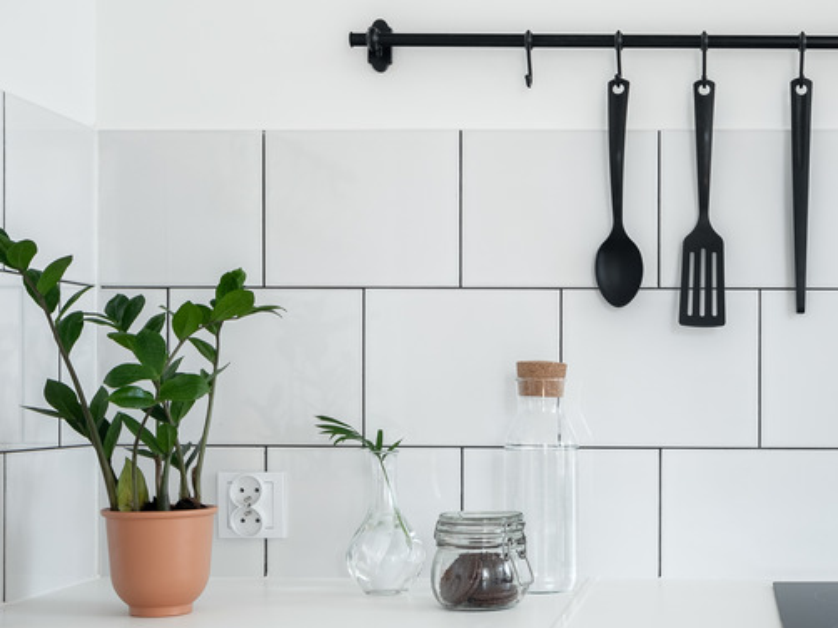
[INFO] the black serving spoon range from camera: 219 cm
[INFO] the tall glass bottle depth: 217 cm
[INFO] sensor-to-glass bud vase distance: 208 cm
